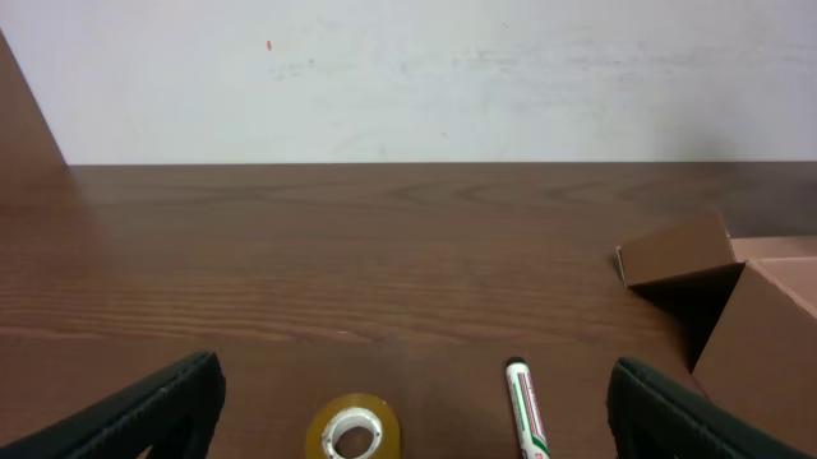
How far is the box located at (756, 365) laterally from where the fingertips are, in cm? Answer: Right 18.8 cm.
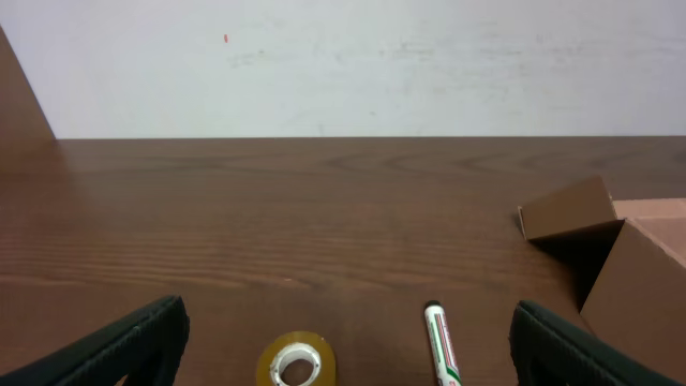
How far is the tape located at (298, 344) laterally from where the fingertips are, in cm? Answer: Left 3.4 cm.
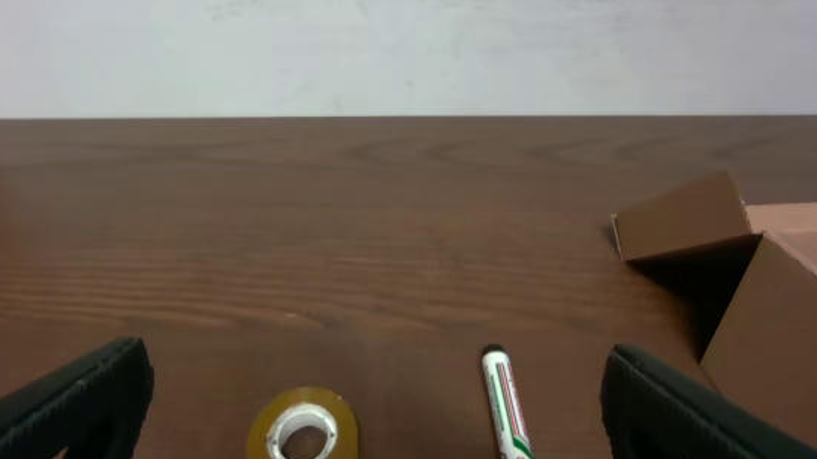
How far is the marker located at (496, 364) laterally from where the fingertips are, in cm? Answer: Right 7.0 cm.
